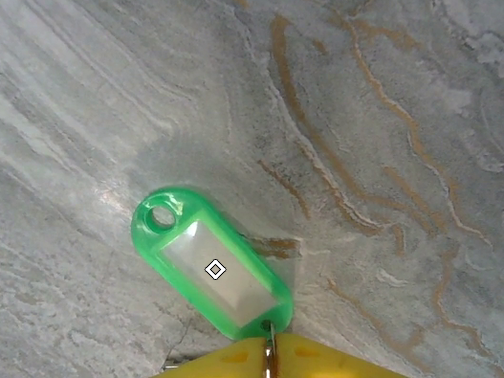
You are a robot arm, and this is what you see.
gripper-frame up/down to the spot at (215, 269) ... up: 18 mm
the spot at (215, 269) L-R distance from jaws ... left: 15 mm
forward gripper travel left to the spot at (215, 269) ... 10 mm
